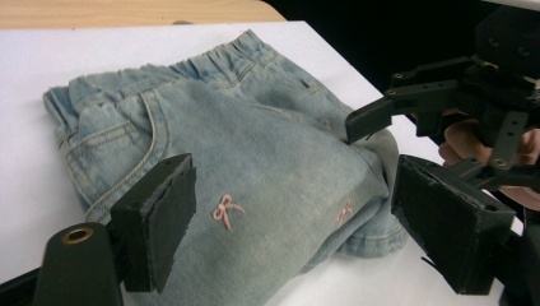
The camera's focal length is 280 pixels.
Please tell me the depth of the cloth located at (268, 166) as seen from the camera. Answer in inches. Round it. 7 inches.
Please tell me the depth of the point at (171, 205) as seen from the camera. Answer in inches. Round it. 3 inches.
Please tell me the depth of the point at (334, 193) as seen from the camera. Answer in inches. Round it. 7 inches.
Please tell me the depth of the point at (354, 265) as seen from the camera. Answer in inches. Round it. 9 inches.
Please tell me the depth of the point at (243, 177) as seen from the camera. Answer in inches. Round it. 7 inches.
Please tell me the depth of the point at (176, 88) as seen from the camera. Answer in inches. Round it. 8 inches.
